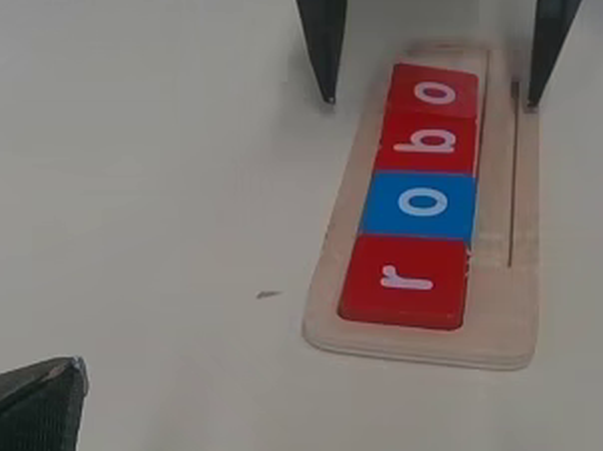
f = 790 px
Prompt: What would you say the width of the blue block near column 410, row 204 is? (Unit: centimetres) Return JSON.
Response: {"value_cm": 3.7}

